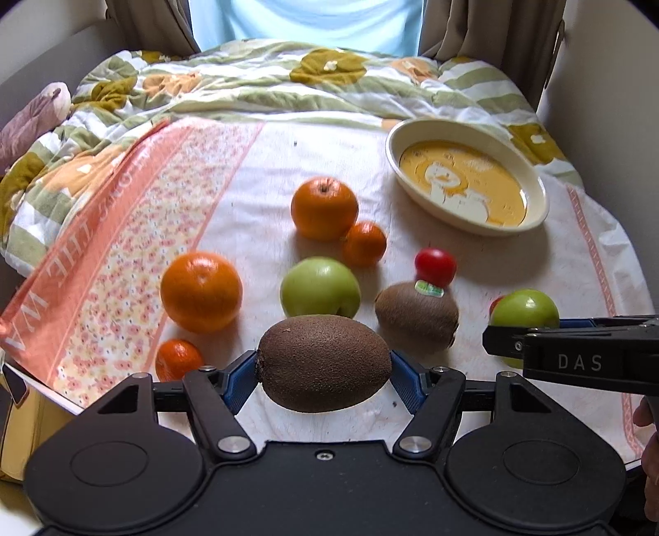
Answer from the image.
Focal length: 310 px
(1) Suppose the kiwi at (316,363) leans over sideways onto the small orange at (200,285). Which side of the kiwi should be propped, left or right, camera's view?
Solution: left
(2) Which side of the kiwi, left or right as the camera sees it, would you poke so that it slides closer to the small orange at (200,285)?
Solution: right
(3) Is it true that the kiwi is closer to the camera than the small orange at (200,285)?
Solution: yes
